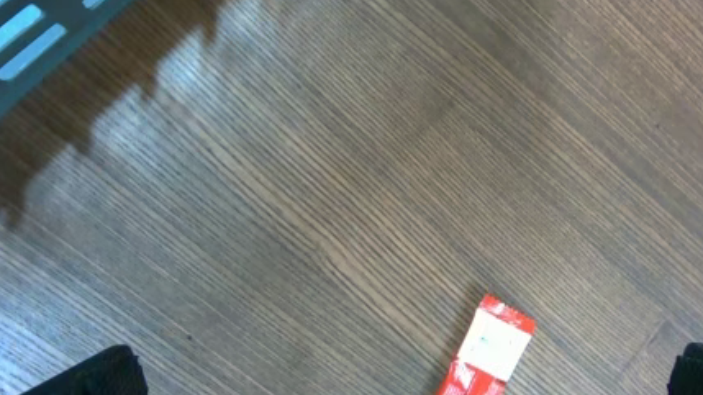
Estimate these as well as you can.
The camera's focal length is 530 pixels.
**Question:** Does aligning the hand with the red packet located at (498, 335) involve moving right?
**Answer:** Yes.

**Question:** Compute the distance along the gripper's forward axis from the finger tips to the red packet. Measure in millimetres. Reply in plain English.
**Answer:** The red packet is 130 millimeters ahead.

